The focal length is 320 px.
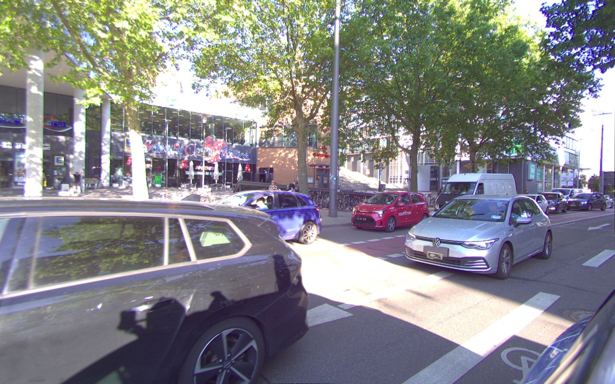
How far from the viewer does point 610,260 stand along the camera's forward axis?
6.79 metres

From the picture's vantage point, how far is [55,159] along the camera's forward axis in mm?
28501

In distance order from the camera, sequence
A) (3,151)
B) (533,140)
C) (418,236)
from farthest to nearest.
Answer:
1. (533,140)
2. (3,151)
3. (418,236)

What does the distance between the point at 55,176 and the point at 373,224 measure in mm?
29718

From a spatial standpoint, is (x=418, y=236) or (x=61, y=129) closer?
(x=418, y=236)

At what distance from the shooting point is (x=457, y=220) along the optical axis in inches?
242

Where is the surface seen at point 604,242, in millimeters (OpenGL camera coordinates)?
(8931, -1550, -9418)

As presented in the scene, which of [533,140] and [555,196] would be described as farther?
[533,140]

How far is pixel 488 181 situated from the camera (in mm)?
16330

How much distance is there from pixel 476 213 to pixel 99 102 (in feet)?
40.0

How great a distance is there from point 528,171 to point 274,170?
137ft

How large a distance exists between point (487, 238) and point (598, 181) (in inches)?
2710

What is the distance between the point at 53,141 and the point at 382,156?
3069cm

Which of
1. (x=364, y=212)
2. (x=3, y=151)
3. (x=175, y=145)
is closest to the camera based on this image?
(x=364, y=212)

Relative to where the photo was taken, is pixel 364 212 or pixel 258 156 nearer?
pixel 364 212

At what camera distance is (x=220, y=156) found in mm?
43240

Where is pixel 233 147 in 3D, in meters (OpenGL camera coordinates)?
(-9.82, 5.53, -44.27)

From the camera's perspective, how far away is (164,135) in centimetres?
3876

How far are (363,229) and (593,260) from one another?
20.9 ft

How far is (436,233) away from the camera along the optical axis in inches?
233

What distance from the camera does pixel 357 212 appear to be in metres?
12.0

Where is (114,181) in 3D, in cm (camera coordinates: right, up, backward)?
(-2116, 68, -3563)

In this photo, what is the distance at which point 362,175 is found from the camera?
73.7m
